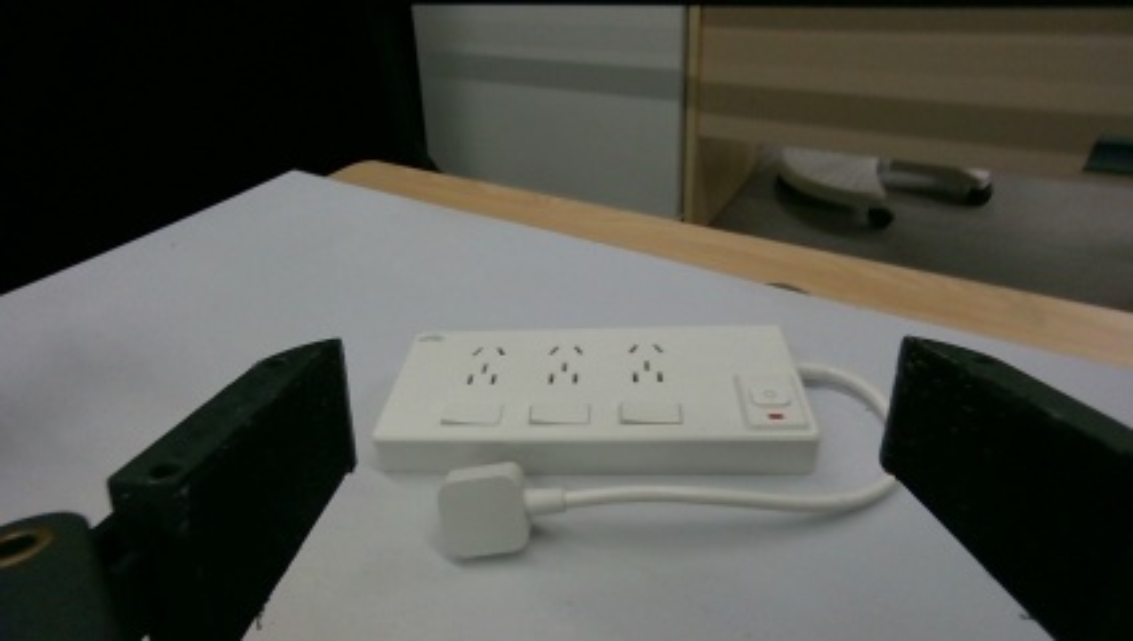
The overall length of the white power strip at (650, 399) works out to 0.21 m.
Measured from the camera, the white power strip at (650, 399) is 0.29 m away.
